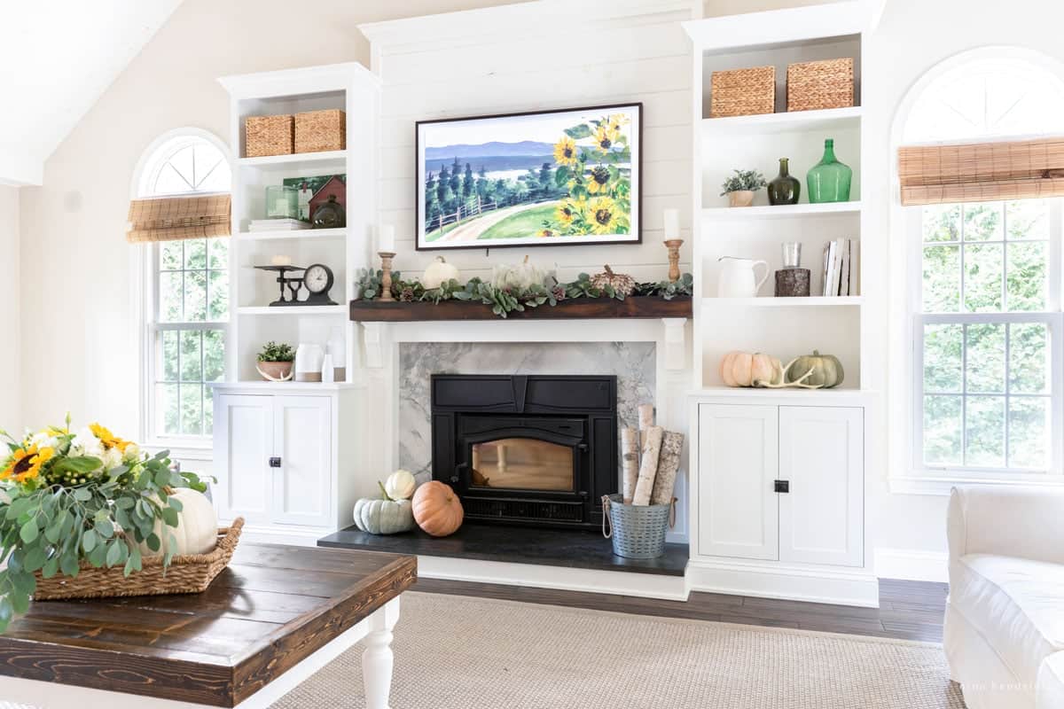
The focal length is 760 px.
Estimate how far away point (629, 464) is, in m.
3.674
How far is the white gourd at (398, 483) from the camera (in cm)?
408.2
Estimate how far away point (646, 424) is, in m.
3.725
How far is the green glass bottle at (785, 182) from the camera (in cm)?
360.2
